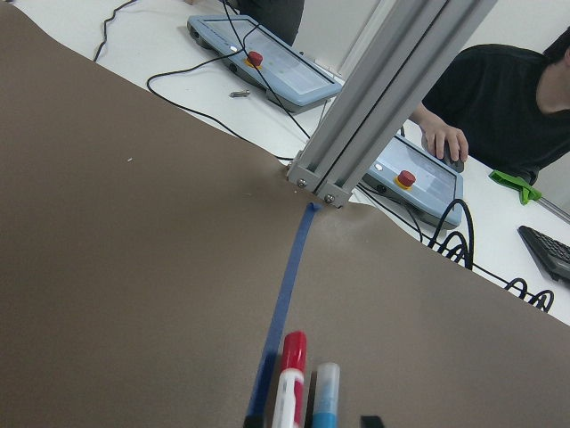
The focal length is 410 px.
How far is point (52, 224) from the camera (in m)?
0.273
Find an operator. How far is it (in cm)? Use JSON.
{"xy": [503, 89], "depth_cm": 114.2}
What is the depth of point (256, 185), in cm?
40.5
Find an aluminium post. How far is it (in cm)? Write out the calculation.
Position in the image: (374, 117)
Edge pixels: (357, 63), (415, 107)
Apparent size = sqrt((415 - 357)^2 + (107 - 63)^2) = 73 px
Real size ≈ 6.3 cm
Depth = focal length * real size / apparent size = 410 * 6.3 / 73 = 35.4 cm
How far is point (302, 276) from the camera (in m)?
0.347
